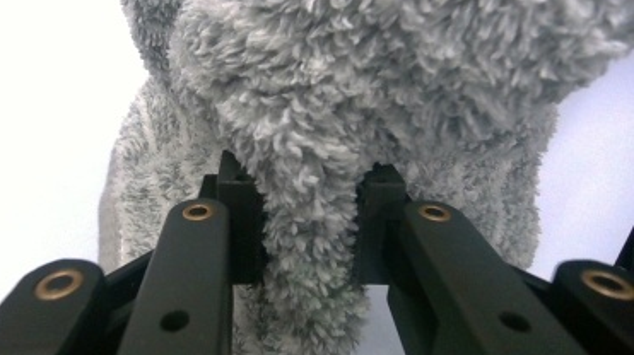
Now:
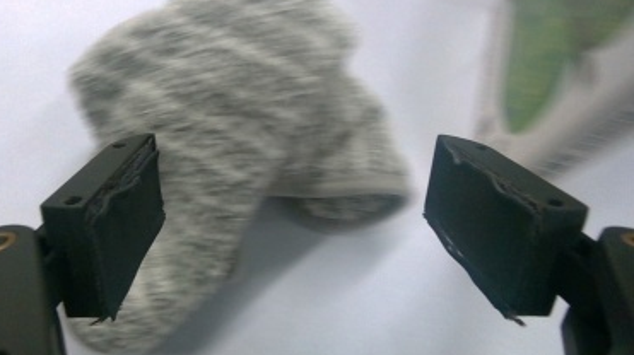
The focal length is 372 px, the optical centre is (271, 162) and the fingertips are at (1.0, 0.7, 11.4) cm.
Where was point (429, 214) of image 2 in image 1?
[171, 216]
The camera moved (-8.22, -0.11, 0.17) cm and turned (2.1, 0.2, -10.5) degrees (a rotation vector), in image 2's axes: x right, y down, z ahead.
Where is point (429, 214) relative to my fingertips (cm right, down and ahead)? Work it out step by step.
In image 1: (171, 216)
Lens distortion: small
Without the rotation = (171, 216) rotated by (-2.1, -0.2, 10.5) degrees = (160, 211)
Shift in x = 160 - 429 = -269 px
Pixels from centre = 160 - 271 = -111 px
Depth = (focal length · move right - pixels from centre · move ahead) / shift = (372 · (-8.22) - (-111) · 0.17) / (-269) = (-3057.84 - (-18.87)) / (-269) = -3038.97 / (-269) = 11.3 cm
Right of the camera = (x - centre x) · depth / focal length = (429 - 271) · 11.3 / 372 = 4.8 cm
Down from the camera = (y - centre y) · depth / focal length = (214 - 162) · 11.3 / 372 = 1.6 cm
Offset = (right, down, depth) - fingertips = (4.8, 1.6, 11.3) - (1.0, 0.7, 11.4) = (3.8, 0.9, -0.1) cm
Would the fingertips close on that exact spot? maybe
